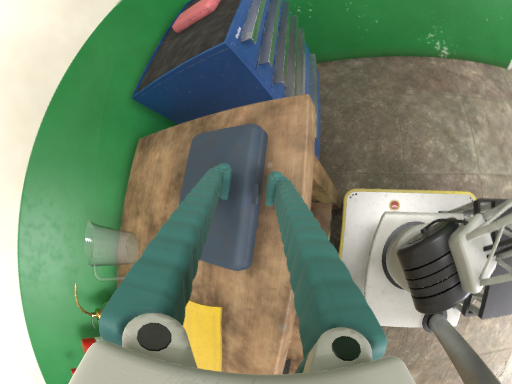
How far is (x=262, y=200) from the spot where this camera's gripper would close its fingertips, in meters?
0.052

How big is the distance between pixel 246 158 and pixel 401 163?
41.69 inches

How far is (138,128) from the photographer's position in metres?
0.653

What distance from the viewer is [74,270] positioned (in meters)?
0.436

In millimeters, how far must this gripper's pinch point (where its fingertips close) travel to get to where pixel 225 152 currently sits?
82

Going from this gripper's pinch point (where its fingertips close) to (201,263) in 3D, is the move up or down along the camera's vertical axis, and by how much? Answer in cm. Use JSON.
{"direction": "down", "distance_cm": 15.5}

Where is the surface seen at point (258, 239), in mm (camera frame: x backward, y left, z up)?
(-331, -4, -78)

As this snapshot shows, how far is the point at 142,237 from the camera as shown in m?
0.509

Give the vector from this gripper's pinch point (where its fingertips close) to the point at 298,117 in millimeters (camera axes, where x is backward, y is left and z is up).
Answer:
(-38, -86, 120)

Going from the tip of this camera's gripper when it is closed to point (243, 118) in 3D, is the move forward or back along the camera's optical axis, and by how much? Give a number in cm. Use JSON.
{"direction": "forward", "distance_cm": 10.3}

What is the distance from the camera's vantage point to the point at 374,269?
50.9 centimetres

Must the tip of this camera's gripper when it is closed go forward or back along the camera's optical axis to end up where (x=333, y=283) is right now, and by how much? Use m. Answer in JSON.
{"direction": "back", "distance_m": 0.223}

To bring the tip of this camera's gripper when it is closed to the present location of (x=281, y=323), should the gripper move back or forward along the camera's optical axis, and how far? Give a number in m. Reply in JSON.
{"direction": "back", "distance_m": 0.026}

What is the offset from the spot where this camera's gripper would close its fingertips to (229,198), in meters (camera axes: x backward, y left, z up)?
(-0.017, 0.031, -0.022)

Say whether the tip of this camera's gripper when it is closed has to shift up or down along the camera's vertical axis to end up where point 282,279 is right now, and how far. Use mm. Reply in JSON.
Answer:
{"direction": "down", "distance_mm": 147}

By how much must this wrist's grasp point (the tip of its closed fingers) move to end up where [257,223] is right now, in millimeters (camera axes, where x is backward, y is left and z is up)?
(-35, -13, -64)

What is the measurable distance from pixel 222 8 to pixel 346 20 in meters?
0.951

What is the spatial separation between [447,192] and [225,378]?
0.989 metres

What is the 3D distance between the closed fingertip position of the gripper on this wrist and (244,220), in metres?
0.055

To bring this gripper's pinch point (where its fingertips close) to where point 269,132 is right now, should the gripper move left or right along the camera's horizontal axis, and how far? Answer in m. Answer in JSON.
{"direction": "right", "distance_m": 0.036}
